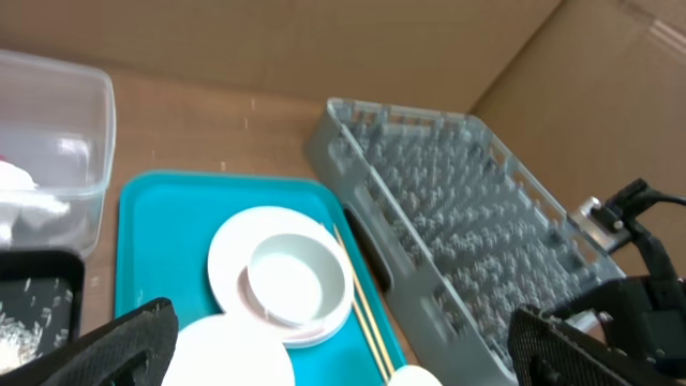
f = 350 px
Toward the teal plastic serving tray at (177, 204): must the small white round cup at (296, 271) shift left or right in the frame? Left.
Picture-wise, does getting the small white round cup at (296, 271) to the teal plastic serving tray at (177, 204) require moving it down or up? Up.
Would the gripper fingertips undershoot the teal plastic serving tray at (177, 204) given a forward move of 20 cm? Yes.
